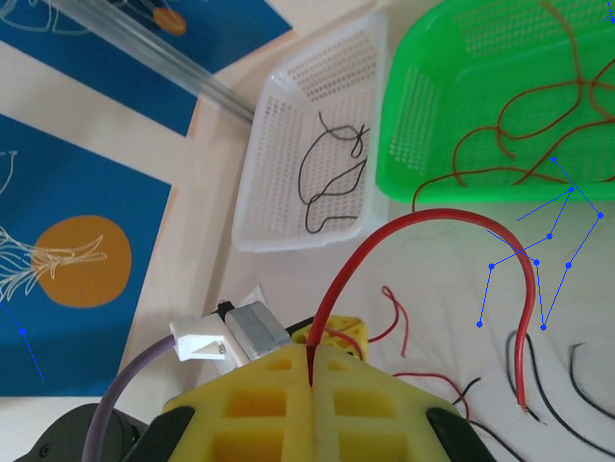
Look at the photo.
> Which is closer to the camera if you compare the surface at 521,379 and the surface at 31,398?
Going with the surface at 521,379.
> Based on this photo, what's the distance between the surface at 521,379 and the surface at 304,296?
It comes to 32.0 cm.
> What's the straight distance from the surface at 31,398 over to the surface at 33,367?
About 4.8 cm, straight-line.
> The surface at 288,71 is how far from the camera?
The depth is 66.9 cm.
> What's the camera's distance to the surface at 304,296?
Approximately 60.2 cm.
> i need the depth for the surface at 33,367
About 59.5 cm from the camera.
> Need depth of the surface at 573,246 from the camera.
The camera is 37.6 cm from the surface at 573,246.
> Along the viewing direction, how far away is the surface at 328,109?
69.3 cm from the camera.
